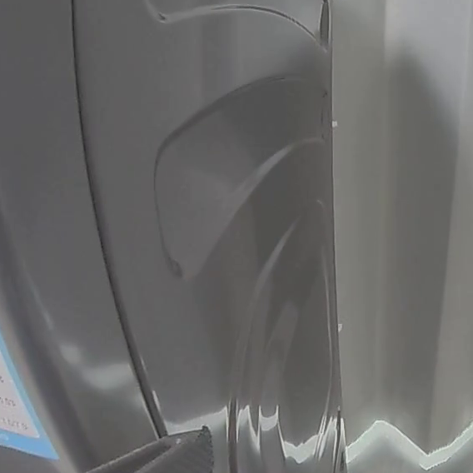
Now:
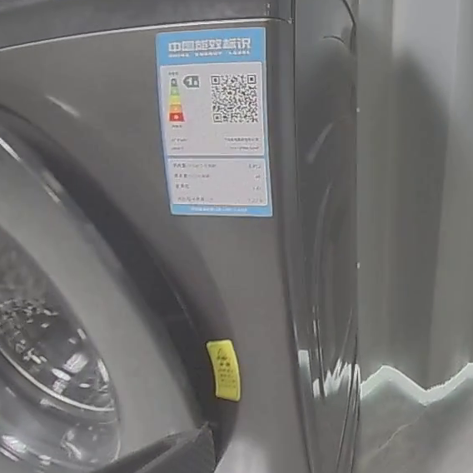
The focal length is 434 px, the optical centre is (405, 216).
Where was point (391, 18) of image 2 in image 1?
[384, 6]
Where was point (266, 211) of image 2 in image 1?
[45, 444]
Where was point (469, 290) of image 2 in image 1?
out of view
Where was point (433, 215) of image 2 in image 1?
[437, 254]
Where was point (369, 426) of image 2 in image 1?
out of view
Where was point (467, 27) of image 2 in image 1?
out of view
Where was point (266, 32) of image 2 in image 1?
out of view
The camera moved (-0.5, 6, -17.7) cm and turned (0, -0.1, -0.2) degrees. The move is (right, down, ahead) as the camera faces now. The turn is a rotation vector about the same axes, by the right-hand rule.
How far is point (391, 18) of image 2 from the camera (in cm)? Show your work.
Match in image 1: (384, 6)
Lens distortion: too large to triangulate
Depth ≈ 76.2 cm
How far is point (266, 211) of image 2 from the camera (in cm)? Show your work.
Match in image 1: (45, 444)
Lens distortion: too large to triangulate
Depth ≈ 25.7 cm
